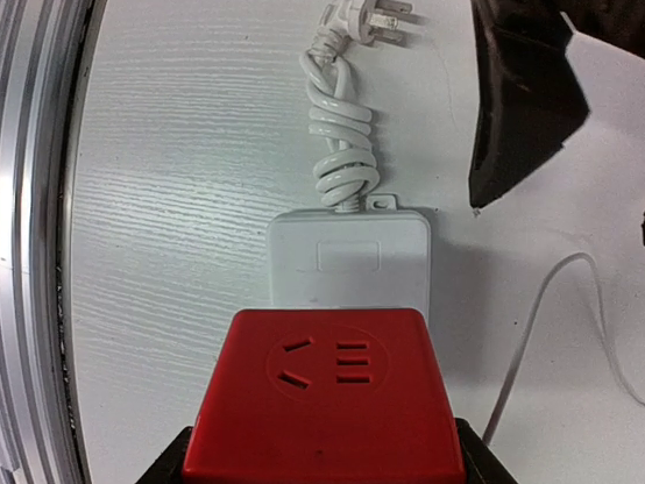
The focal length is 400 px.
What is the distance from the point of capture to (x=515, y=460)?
230 mm

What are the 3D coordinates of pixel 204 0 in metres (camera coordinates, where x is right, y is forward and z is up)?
(-0.070, 0.202, 0.144)

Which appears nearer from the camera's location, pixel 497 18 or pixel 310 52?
pixel 497 18

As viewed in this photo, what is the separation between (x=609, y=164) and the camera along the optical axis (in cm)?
19.9

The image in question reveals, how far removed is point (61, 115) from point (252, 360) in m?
0.225

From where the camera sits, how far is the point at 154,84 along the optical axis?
0.694ft

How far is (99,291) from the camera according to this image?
0.232 meters

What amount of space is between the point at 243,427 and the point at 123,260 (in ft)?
0.615

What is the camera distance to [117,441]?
0.250 metres

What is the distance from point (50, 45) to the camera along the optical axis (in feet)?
0.665

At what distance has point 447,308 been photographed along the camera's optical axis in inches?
8.59

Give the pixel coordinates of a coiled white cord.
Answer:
[338, 140]

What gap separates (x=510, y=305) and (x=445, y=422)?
16.2 cm

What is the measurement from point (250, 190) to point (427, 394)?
159mm

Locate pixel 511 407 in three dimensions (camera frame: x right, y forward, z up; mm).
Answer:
(122, 224, -107)

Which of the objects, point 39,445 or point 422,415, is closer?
point 422,415

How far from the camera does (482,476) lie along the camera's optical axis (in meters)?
0.066

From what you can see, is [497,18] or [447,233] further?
[447,233]
